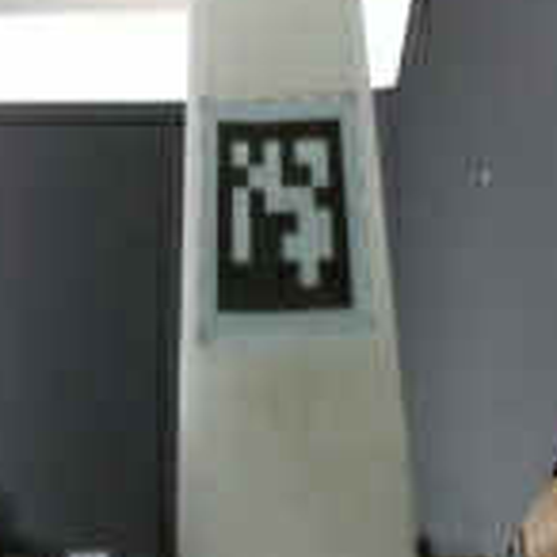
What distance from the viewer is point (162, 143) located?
0.799 ft

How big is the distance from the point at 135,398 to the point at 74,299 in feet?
0.200

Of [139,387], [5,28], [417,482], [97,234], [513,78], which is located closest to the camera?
[5,28]

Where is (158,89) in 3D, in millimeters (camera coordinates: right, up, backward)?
(-38, 33, -187)

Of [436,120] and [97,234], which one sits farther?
[97,234]

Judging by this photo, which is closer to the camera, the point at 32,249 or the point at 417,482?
the point at 32,249

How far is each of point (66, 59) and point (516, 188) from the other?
7.47 inches

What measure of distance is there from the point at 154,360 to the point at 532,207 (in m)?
0.191

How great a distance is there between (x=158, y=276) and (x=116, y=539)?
19.5 centimetres

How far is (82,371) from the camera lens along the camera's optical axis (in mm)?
325

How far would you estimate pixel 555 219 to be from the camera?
279 mm

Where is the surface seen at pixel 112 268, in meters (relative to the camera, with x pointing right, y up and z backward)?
(-0.079, 0.003, -0.282)

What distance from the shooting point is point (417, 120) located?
0.802 ft

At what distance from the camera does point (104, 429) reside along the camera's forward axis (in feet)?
1.172

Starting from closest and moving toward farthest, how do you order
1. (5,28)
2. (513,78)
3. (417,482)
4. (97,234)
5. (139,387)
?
(5,28) → (513,78) → (97,234) → (139,387) → (417,482)

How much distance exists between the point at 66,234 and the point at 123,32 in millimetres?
110

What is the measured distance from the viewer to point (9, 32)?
0.572 feet

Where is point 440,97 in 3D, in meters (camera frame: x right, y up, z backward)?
(0.063, 0.040, -0.239)

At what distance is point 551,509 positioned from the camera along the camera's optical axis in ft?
8.858

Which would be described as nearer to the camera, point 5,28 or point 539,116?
point 5,28

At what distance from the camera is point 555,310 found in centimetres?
31.5

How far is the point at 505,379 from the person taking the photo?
0.347 m
